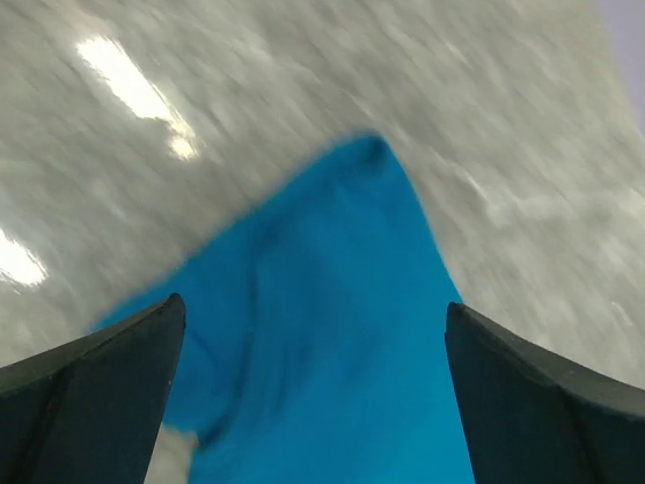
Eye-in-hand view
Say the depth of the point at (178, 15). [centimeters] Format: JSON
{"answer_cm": 23.9}
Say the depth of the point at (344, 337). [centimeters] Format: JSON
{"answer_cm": 31.0}
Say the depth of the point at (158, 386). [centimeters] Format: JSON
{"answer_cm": 12.8}
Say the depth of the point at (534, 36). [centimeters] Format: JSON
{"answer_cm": 32.0}
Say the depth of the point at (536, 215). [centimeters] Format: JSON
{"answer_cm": 35.5}
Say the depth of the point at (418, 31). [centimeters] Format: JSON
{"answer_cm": 28.8}
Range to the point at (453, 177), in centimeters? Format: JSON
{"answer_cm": 32.0}
